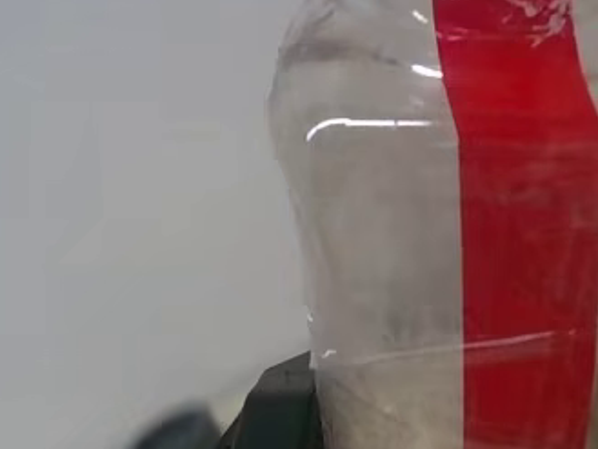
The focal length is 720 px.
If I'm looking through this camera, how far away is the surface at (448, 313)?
2.5 inches

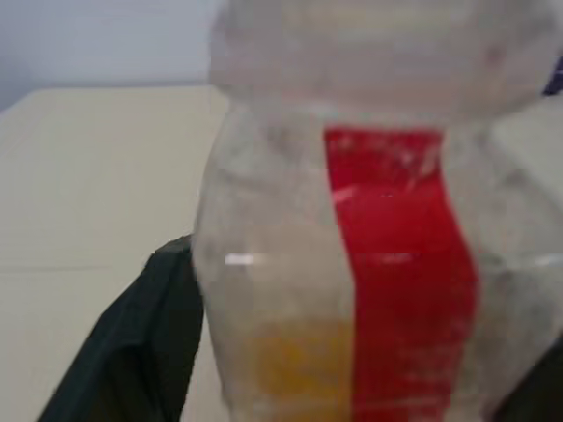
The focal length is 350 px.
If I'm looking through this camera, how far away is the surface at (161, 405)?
2.6 inches

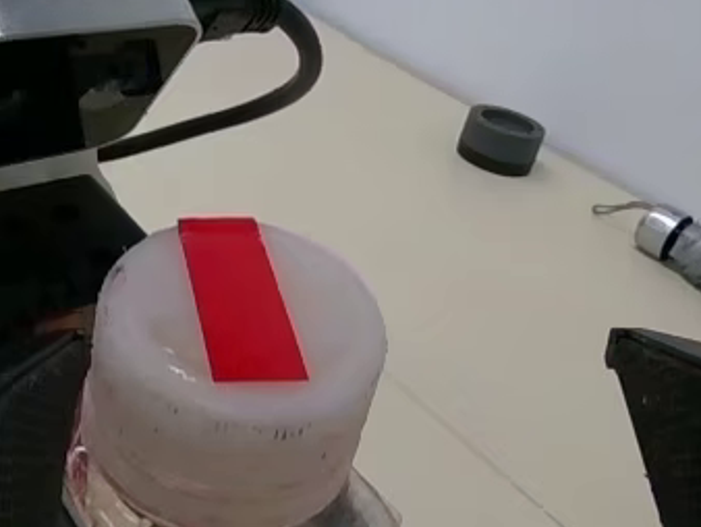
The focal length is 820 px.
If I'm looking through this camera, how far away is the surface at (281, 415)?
4.0 inches

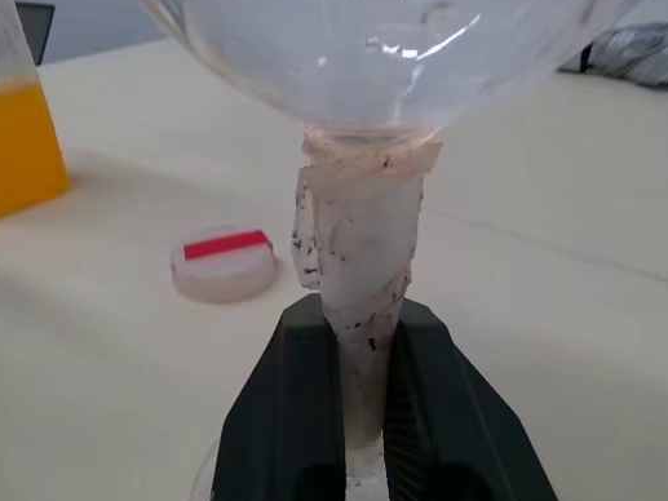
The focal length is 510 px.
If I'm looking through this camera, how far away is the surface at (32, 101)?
9.5 inches

